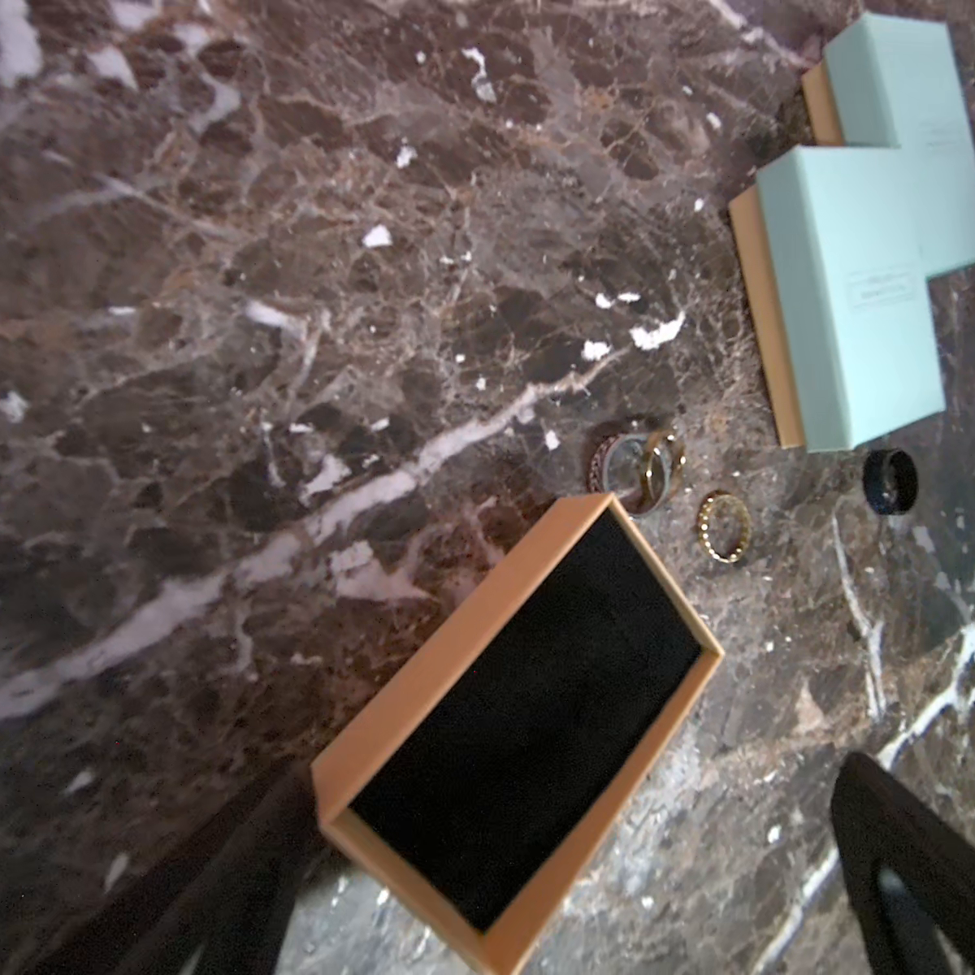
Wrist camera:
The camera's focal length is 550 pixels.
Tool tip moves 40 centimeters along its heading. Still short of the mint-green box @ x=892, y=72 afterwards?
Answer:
No
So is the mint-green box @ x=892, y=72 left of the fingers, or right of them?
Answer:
Right
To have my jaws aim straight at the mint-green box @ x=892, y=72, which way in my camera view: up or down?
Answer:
Up
